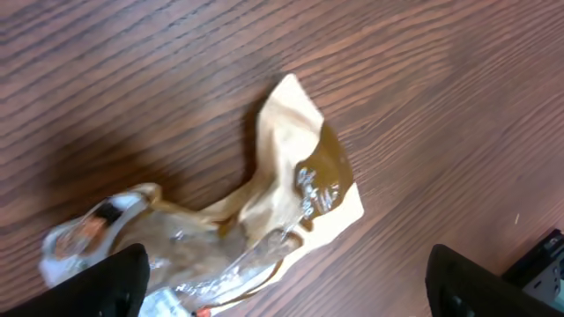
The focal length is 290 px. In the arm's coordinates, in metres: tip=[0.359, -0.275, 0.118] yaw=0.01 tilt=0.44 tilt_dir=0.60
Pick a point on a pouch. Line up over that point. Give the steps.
Pouch: pixel (265, 207)
Spot straight below the gripper: (218, 170)
Offset right in the picture ≈ 0.023 m
Offset up in the picture ≈ -0.017 m
Picture right, in the arm's axes = (cos(yaw), sin(yaw)) = (cos(0.01), sin(0.01)) = (1.000, 0.010)
Picture up, in the arm's axes = (-sin(yaw), cos(yaw)) = (-0.010, 1.000)
Move = offset right · picture right + offset up · picture up = 0.023 · (1.000, 0.010) + (-0.017) · (-0.010, 1.000) = (0.023, -0.017) m
Target = tip + move = (0.359, -0.275) + (0.023, -0.017) = (0.382, -0.292) m
Distance to move = √(0.023² + (-0.017)²) = 0.029 m
Already lined up (within 0.02 m)? 0.029 ≥ 0.02, so no
